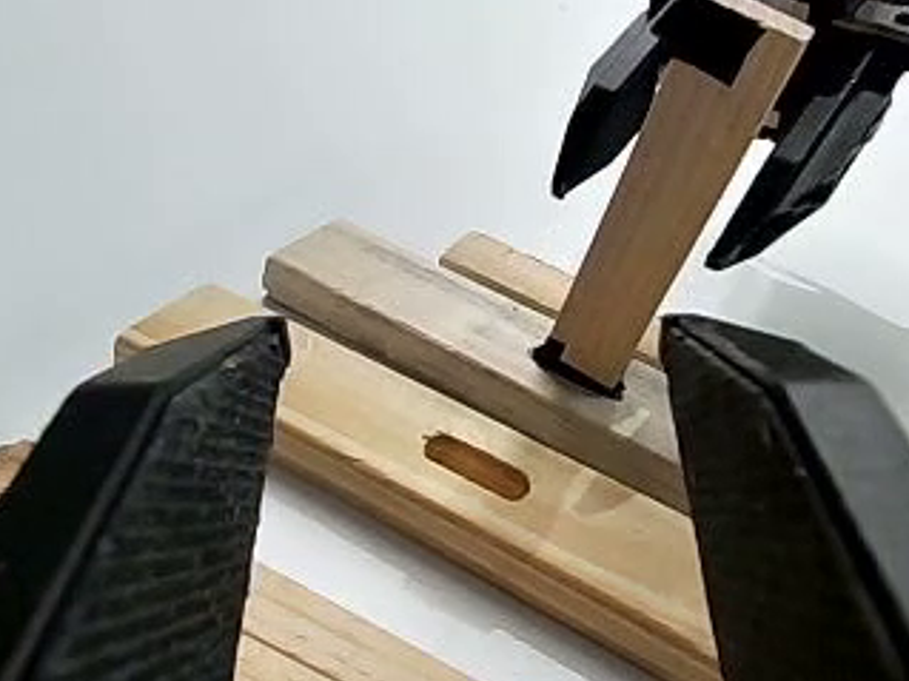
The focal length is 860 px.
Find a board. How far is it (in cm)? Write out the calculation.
Pixel: (531, 522)
Edges: (478, 573), (549, 449)
Size in pixels = √((549 − 478)² + (573 − 449)²) = 143 px
Physical size ≈ 3.9 cm
Depth = focal length × physical size ÷ size in pixels = 860 × 3.9 ÷ 143 = 23.5 cm
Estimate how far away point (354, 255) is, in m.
0.293
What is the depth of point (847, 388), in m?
0.074
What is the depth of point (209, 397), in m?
0.078
